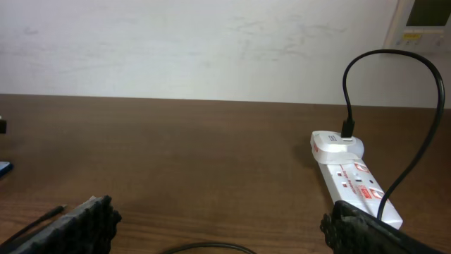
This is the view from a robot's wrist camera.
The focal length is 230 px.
(1) How far left/right must the TCP travel to sit in line with the connector seen at [348, 123]?
(A) right by 7 inches
(B) left by 7 inches
Solution: (A) right by 7 inches
(2) In this picture, the power strip seen at [354, 188] is left of the gripper or right?
(A) left
(B) right
Solution: (B) right
(3) How deep is the power strip seen at [354, 188] relative to the fingertips, in the gripper's pointing direction?
(A) 15 inches
(B) 33 inches
(C) 7 inches
(D) 73 inches
Solution: (C) 7 inches
(4) If we only count the gripper's forward direction, how far is the connector seen at [348, 123] from the fingertips?
(A) 10 inches
(B) 21 inches
Solution: (A) 10 inches
